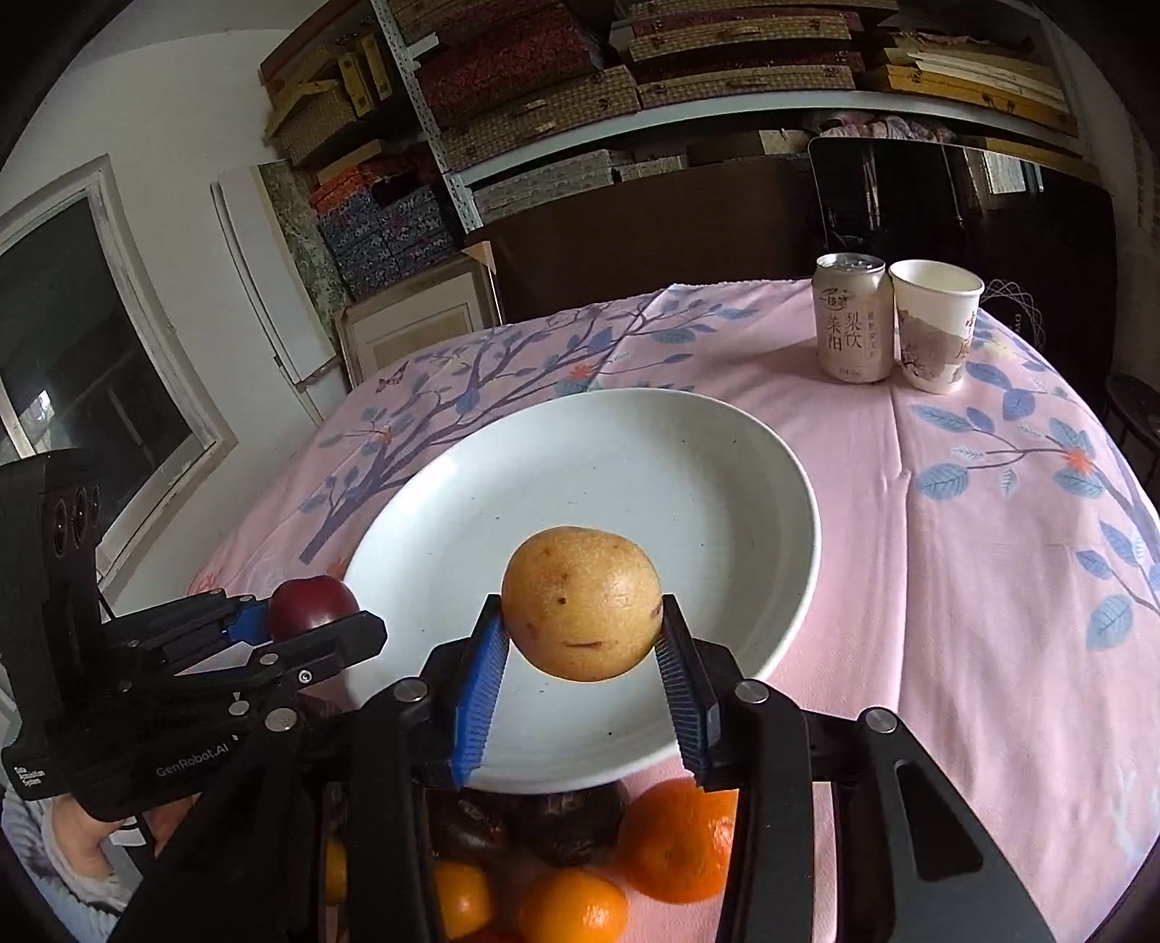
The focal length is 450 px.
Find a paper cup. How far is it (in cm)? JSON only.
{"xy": [936, 296], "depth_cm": 19.6}
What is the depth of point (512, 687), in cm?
18.8
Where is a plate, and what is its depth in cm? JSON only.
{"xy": [686, 476], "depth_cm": 25.9}
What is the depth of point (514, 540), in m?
0.265
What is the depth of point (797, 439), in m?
0.261
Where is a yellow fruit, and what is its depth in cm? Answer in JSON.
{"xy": [581, 594], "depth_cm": 9.8}
